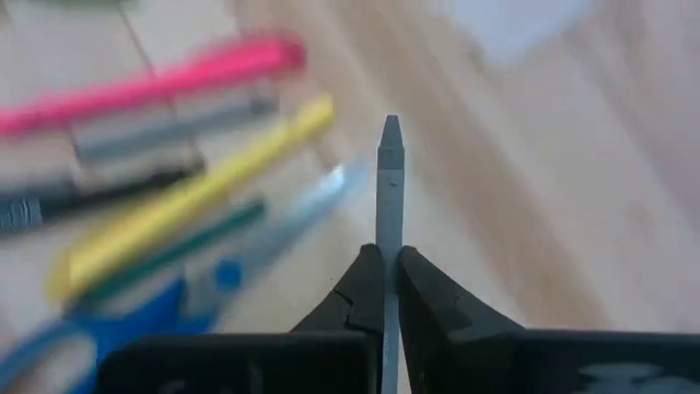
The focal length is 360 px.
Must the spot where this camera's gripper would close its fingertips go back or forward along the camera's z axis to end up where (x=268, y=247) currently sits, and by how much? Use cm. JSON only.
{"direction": "forward", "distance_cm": 4.4}

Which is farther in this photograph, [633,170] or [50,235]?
[633,170]

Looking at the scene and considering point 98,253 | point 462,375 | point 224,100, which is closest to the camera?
point 462,375

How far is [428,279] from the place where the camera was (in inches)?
3.21

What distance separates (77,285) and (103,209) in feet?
0.103

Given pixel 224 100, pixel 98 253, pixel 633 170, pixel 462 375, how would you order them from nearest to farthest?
pixel 462 375 < pixel 98 253 < pixel 224 100 < pixel 633 170

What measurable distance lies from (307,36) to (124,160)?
0.339 feet

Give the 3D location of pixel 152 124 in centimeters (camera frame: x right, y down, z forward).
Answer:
(-9.0, -3.4, 15.9)

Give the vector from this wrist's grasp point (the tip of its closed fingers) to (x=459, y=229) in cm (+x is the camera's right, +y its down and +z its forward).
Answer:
(4.0, -0.5, 5.9)

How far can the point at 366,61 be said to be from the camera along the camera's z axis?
7.03 inches

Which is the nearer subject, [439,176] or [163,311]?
[163,311]

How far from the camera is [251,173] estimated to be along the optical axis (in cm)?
15.6

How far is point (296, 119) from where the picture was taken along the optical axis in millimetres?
168

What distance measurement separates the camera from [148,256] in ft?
0.482

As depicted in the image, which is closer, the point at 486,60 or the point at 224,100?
the point at 224,100

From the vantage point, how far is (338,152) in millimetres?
168

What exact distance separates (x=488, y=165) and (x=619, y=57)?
10.6 centimetres

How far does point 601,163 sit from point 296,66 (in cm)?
16.2

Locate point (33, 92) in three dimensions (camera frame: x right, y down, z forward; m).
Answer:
(-0.141, -0.048, 0.156)

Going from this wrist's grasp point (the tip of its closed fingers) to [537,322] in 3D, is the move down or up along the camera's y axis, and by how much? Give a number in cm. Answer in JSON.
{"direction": "down", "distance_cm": 3.8}

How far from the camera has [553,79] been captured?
19.0 cm

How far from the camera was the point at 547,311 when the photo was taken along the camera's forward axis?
0.545 feet

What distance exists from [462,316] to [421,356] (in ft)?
0.045

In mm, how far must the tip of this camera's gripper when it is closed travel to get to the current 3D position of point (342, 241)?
53

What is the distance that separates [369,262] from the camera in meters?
0.093

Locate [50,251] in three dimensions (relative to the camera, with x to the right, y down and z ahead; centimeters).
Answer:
(-12.4, 2.1, 14.5)

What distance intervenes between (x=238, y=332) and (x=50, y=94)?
0.134m
